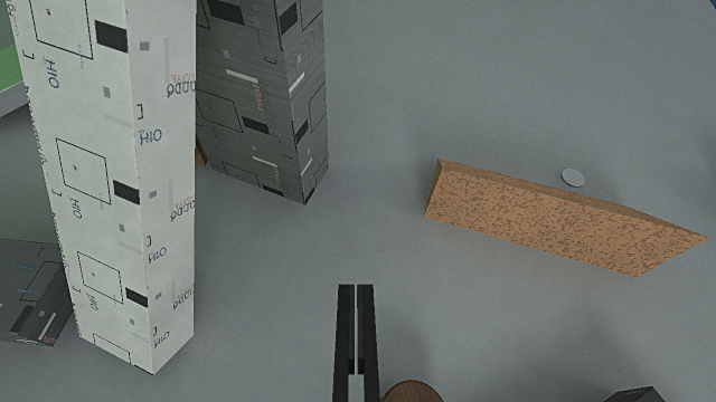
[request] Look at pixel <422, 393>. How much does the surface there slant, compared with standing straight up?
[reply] approximately 90 degrees
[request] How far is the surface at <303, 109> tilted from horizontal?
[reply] approximately 90 degrees
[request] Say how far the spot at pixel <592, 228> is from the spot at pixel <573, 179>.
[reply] approximately 3 inches
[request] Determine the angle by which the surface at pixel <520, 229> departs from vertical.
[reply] approximately 0 degrees
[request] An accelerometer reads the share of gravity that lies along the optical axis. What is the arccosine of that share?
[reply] approximately 35 degrees
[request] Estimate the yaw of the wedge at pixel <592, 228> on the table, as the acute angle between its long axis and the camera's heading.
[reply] approximately 76 degrees
